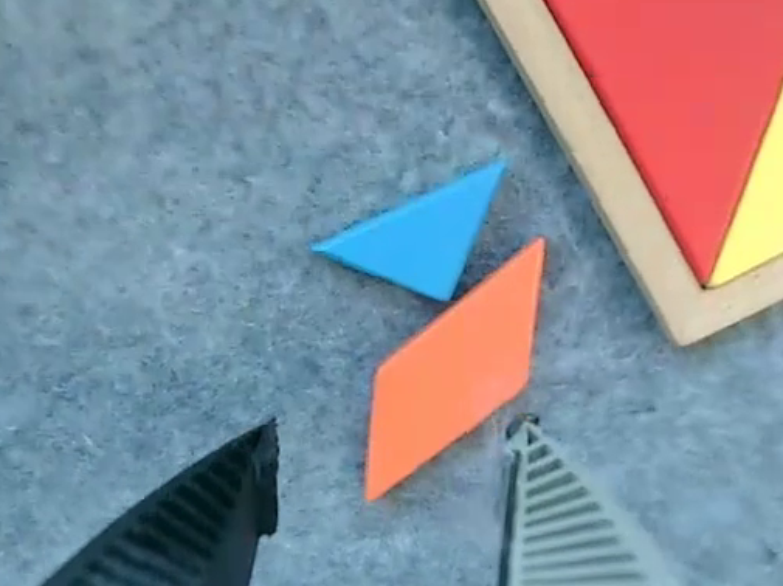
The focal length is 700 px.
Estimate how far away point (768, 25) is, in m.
0.14
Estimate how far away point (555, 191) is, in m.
0.16
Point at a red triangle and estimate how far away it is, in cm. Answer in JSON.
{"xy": [684, 39], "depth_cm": 14.1}
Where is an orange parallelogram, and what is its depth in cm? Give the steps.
Location: (436, 388)
Endpoints: (423, 330), (489, 412)
Apparent size = sqrt((489 - 423)**2 + (412 - 330)**2) = 105 px
Physical size ~ 2.4 cm
Distance = focal length * physical size / apparent size = 700 * 2.4 / 105 = 16.0 cm
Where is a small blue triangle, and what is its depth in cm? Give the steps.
Location: (416, 247)
Endpoints: (406, 201), (450, 299)
Apparent size = sqrt((450 - 406)**2 + (299 - 201)**2) = 107 px
Physical size ~ 2.4 cm
Distance = focal length * physical size / apparent size = 700 * 2.4 / 107 = 15.7 cm
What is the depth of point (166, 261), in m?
0.18
